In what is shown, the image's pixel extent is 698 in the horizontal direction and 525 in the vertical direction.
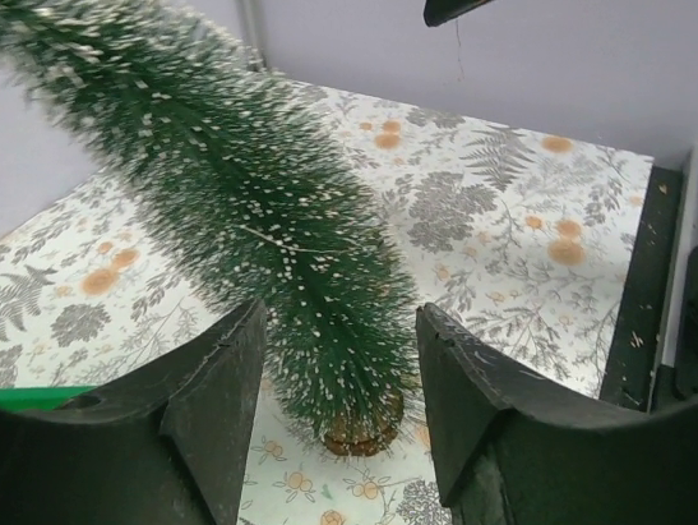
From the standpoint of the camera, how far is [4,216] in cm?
62.8

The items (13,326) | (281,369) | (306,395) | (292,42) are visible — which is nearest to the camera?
(281,369)

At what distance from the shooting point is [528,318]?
49.8 centimetres

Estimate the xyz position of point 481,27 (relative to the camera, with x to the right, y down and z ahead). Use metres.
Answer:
(0.190, -0.336, 0.702)

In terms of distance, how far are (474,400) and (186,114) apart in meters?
0.136

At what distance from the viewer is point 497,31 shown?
0.695 metres

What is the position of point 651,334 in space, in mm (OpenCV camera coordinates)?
(300, 71, 494)

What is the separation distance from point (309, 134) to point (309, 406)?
0.180 m

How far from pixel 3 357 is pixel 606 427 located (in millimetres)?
600

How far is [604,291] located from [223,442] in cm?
50.4

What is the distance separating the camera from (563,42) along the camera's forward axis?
2.174ft

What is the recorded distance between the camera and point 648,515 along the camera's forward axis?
0.136ft

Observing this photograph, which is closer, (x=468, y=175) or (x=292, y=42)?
(x=468, y=175)

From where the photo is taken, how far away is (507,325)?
494mm

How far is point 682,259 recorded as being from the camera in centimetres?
53.5

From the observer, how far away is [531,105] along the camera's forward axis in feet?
2.429

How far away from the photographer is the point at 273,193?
0.201m

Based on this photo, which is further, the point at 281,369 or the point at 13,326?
the point at 13,326

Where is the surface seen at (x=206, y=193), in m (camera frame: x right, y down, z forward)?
(-0.055, -0.027, 0.191)

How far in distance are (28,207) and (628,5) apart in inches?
31.93

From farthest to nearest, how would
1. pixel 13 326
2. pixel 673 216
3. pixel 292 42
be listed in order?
1. pixel 292 42
2. pixel 673 216
3. pixel 13 326

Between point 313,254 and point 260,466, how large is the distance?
26.2cm

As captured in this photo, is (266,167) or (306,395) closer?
(266,167)
